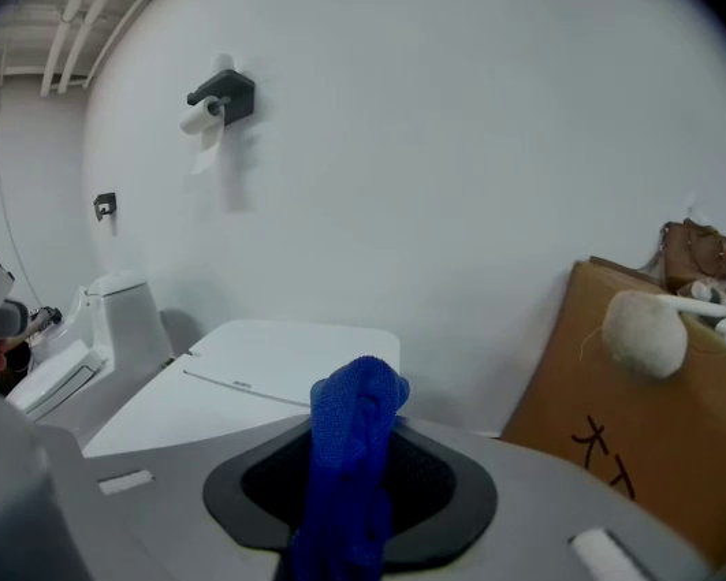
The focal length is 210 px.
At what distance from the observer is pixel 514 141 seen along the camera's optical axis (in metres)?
0.312

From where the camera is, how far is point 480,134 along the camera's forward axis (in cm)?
32.7

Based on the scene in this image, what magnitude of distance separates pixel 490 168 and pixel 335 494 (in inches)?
19.74

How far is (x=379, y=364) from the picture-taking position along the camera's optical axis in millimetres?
94

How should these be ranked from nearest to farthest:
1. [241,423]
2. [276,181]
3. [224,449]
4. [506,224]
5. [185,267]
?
[224,449]
[241,423]
[506,224]
[276,181]
[185,267]

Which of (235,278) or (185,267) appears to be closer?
(235,278)

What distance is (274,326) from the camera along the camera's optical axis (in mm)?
416

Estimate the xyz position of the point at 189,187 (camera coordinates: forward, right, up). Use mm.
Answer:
(531, -571, 357)

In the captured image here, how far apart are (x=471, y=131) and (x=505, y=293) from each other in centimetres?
33.7

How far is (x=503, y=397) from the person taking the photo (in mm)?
479

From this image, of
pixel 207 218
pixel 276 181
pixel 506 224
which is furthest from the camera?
pixel 207 218

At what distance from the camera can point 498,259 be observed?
392 mm

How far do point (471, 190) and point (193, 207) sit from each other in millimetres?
796

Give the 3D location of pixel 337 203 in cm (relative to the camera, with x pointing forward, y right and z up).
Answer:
(44.2, -5.6, 19.5)

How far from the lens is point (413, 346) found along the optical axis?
503mm

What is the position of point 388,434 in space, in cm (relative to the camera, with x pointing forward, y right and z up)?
(7.8, 1.2, -6.2)

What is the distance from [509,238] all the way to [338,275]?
0.383 m

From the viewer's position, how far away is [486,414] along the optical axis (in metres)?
0.511

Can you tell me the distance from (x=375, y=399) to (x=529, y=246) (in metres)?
0.463

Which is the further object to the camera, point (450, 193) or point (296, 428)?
point (450, 193)

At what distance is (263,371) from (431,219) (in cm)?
41.6

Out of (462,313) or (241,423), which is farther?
(462,313)

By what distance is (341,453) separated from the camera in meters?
0.069
